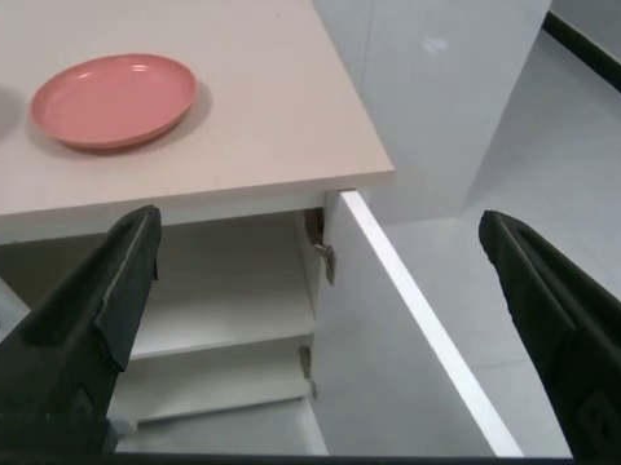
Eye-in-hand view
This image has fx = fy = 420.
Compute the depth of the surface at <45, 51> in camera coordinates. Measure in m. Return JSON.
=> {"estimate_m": 0.500}
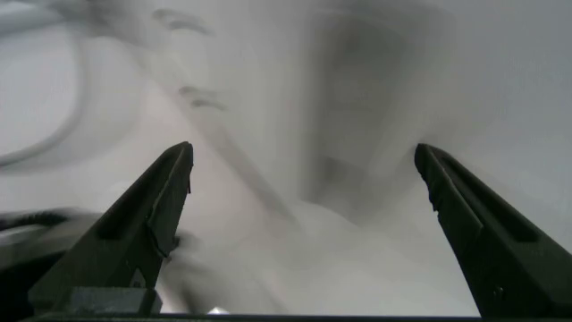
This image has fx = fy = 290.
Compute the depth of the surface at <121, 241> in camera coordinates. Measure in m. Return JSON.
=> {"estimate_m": 0.074}
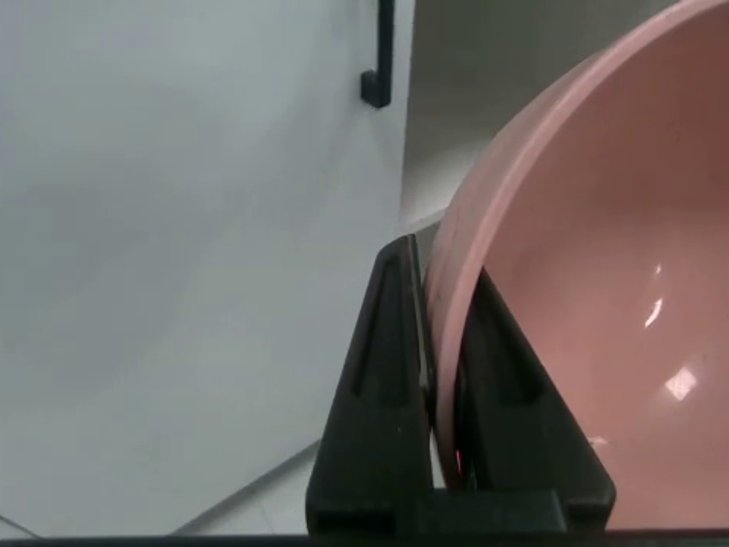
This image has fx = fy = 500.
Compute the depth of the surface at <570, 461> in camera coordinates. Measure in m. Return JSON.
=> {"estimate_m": 0.066}
